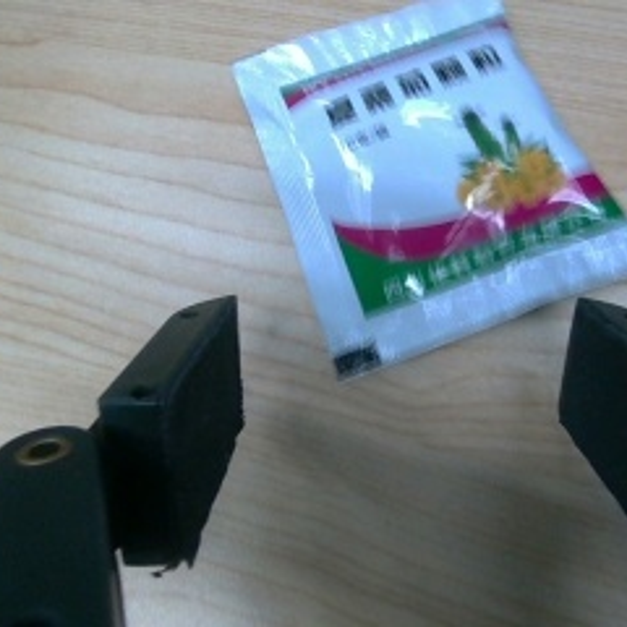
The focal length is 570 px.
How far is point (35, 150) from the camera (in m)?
0.147
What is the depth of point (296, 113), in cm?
13.9
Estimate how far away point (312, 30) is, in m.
0.153
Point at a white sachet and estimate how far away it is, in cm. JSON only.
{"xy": [440, 184], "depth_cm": 12.8}
